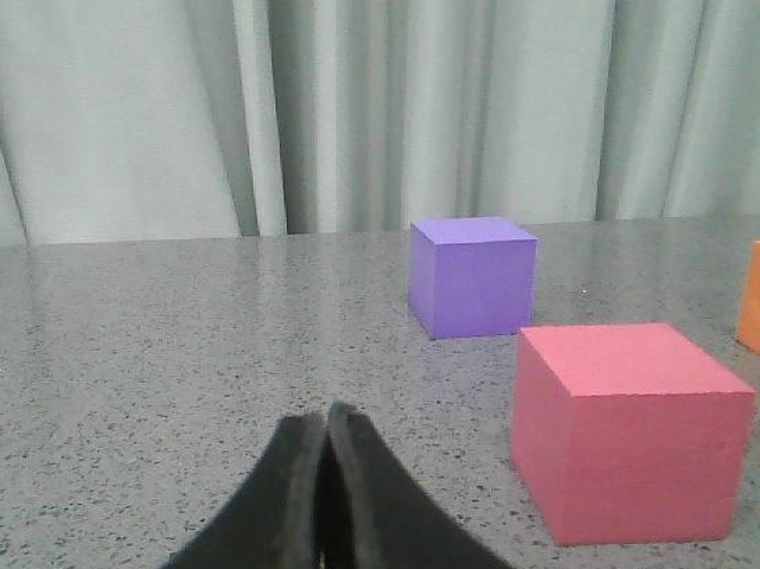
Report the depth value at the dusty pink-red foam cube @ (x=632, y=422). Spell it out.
twenty-two centimetres

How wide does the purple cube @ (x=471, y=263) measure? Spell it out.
eight centimetres

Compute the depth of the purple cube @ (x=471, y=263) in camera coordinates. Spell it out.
forty centimetres

